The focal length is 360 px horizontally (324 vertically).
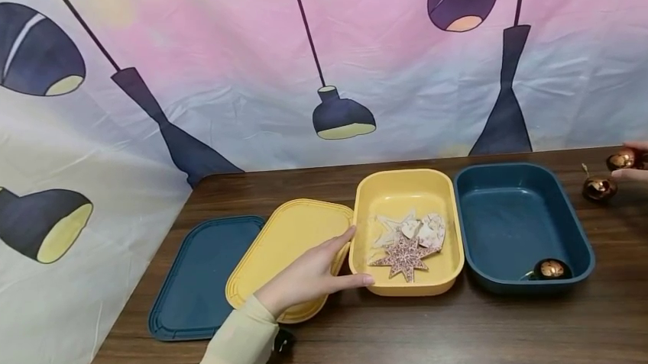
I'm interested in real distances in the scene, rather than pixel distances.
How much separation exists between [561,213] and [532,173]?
91 millimetres

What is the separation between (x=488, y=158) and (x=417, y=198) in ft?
0.649

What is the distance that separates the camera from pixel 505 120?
0.621m

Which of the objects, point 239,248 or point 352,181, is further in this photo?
point 352,181

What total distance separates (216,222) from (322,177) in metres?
0.231

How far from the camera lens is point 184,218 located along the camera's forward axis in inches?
30.15

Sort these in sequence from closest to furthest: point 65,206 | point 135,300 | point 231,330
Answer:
point 231,330, point 65,206, point 135,300

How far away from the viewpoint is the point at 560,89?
552mm

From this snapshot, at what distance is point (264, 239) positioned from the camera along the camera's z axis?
2.144ft

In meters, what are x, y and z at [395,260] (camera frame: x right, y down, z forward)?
(0.114, 0.139, 0.567)

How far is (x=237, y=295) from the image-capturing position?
58.0cm

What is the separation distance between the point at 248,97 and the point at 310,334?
0.445 m

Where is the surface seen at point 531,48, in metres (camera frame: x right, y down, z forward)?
(0.317, -0.228, 0.510)

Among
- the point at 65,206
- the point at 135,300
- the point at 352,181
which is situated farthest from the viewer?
the point at 352,181

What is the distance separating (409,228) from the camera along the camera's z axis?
0.599m

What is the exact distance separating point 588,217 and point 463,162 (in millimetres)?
248

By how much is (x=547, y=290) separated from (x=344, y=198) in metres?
0.379

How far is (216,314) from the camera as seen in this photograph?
576 mm

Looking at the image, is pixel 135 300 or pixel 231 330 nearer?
pixel 231 330

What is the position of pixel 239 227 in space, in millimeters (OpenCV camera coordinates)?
(-155, 94, 694)

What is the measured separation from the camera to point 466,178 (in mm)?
624

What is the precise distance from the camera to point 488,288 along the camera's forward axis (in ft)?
1.669
